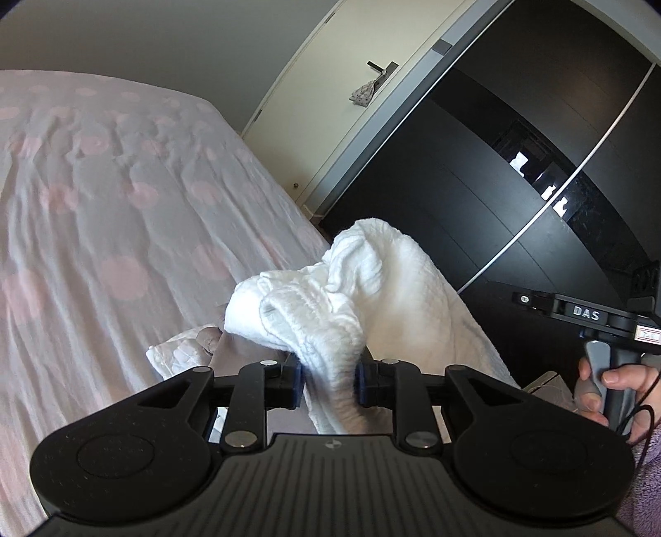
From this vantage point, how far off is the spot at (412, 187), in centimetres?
About 146.3cm.

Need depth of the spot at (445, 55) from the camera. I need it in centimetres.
Looks like 119.2cm.

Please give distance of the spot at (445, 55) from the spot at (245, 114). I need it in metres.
The distance is about 1.374m.

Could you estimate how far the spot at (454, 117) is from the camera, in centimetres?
129.2cm from the camera.

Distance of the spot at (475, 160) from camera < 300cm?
Yep.

